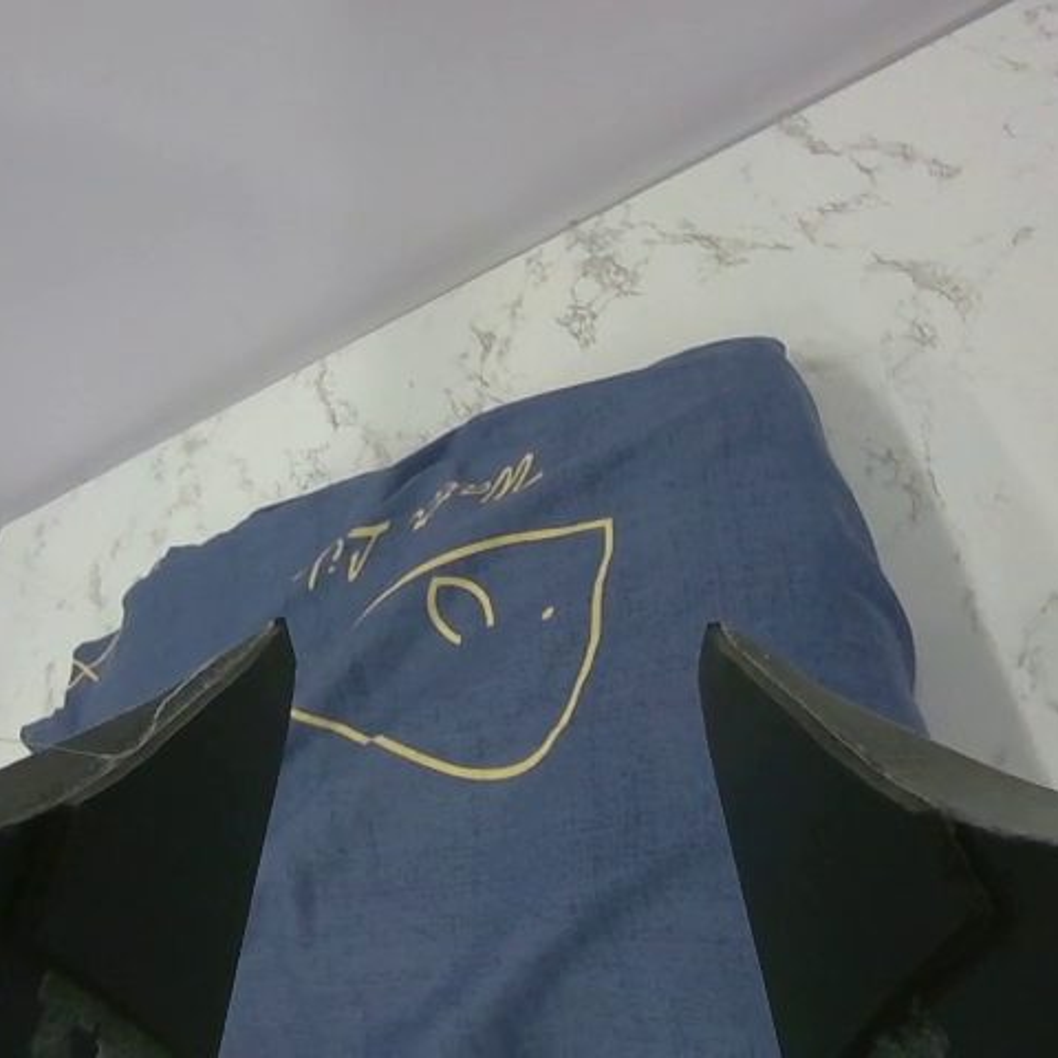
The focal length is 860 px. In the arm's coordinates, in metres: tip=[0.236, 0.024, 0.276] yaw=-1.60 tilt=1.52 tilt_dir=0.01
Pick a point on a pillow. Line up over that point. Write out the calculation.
Pillow: at (494, 876)
Going straight down, the gripper lands at: (860, 935)
Error right in the picture ≈ -0.107 m
Error up in the picture ≈ 0.017 m
Picture right, in the arm's axes = (cos(yaw), sin(yaw)) = (cos(-1.60), sin(-1.60)) = (-0.029, -1.000)
Picture up, in the arm's axes = (-sin(yaw), cos(yaw)) = (1.000, -0.029)
Move = error right × picture right + error up × picture up = -0.107 × (-0.029, -1.000) + 0.017 × (1.000, -0.029) = (0.020, 0.107) m
Target = tip + move = (0.236, 0.024) + (0.020, 0.107) = (0.256, 0.131) m
Distance to move = √(0.020² + 0.107²) = 0.109 m
Lined up already (within 0.02 m)? 0.109 ≥ 0.02, so no
